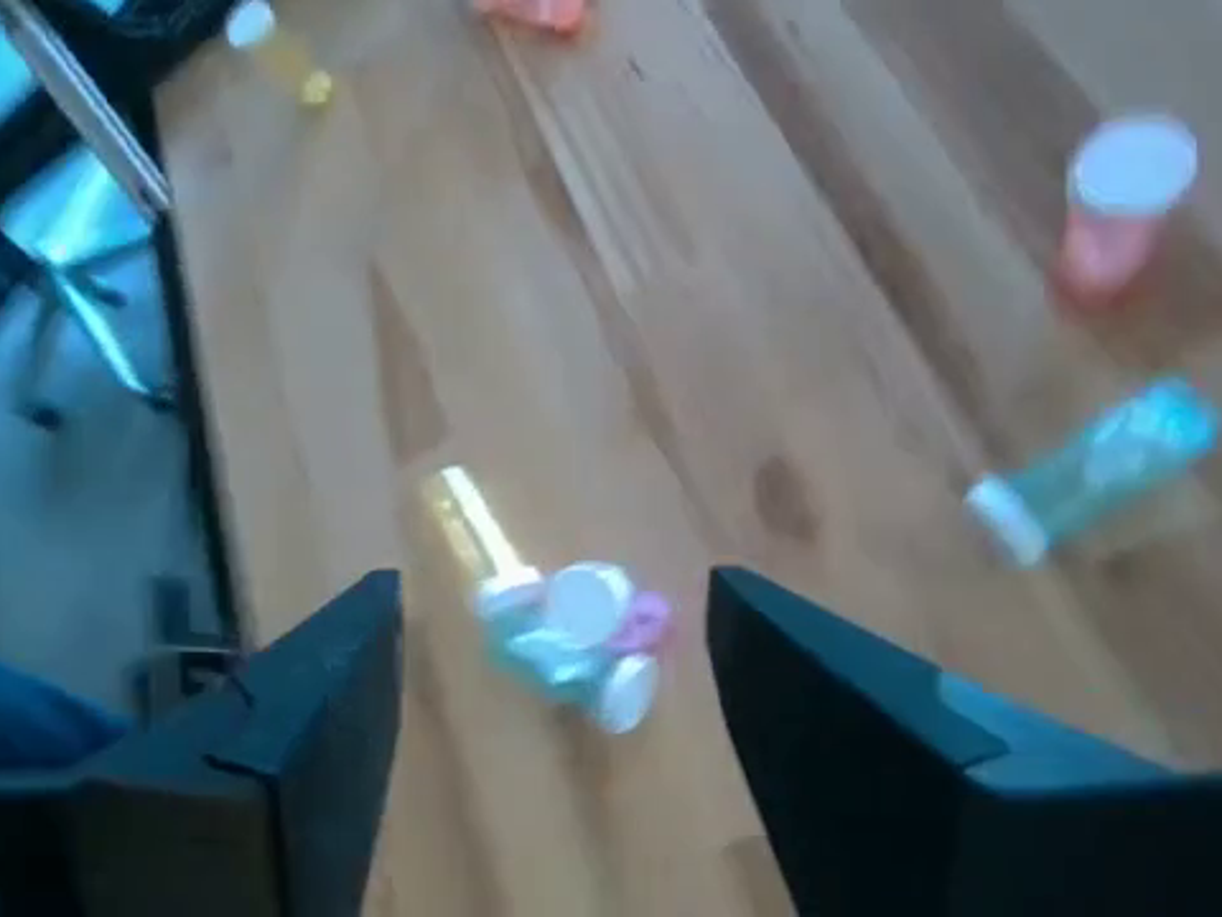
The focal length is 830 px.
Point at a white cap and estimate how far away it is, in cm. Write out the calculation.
Pixel: (1131, 174)
Opposite edges: (1134, 115), (1134, 215)
Size in pixels = 215 - 115 = 100 px
Real size ~ 2.7 cm
Distance = focal length * real size / size in pixels = 830 * 2.7 / 100 = 22.4 cm
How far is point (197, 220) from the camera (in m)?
0.503
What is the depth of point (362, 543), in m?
0.383
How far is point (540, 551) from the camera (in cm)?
34.0
